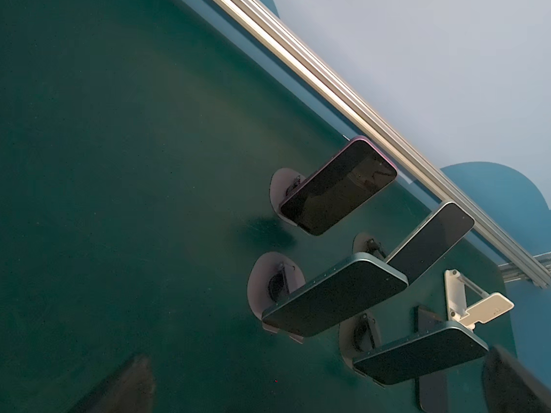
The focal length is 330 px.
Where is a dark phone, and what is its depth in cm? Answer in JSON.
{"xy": [358, 172], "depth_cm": 37.5}
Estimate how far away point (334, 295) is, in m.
0.305
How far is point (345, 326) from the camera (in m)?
0.442
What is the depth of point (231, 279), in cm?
36.4
